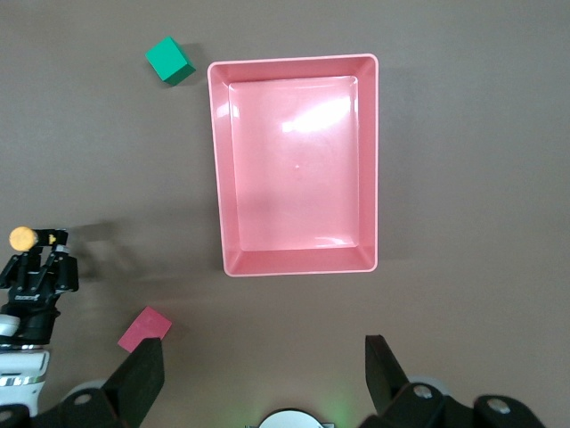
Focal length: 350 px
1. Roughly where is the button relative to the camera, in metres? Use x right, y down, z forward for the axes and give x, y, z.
(-0.382, 0.032, 0.493)
